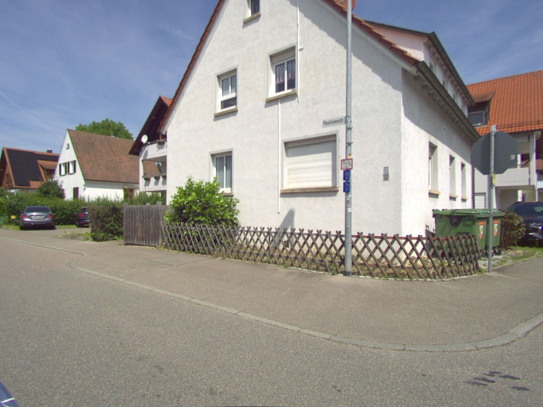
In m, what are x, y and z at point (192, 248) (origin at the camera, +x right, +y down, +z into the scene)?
(-2.25, 1.23, 9.49)

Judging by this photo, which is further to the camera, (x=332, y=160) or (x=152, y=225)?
(x=152, y=225)

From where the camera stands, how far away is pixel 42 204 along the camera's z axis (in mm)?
24007

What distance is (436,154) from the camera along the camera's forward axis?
35.4 ft

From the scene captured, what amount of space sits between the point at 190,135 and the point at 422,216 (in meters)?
8.20

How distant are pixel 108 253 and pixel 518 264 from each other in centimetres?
1122

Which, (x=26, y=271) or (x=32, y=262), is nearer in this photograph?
(x=26, y=271)

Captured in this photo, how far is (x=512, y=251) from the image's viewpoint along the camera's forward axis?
10865 millimetres

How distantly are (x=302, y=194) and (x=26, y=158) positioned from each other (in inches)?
2046

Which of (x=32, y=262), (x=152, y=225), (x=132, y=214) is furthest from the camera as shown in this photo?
(x=132, y=214)

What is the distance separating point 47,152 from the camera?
50184 mm

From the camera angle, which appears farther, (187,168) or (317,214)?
(187,168)

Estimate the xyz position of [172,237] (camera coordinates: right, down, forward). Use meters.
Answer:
(-2.97, 0.98, 9.98)

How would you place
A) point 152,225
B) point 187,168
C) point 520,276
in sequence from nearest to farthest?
point 520,276
point 152,225
point 187,168

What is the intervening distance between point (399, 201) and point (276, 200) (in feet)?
11.4

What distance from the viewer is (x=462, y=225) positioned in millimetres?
8840

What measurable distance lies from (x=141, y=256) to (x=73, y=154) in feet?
96.2

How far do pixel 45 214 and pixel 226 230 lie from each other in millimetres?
16075

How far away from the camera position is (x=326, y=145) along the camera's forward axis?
365 inches

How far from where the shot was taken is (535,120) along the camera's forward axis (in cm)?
2253

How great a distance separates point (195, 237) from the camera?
9.41m

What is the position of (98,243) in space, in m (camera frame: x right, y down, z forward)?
(-6.71, 1.49, 12.74)

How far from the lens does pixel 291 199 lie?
970cm
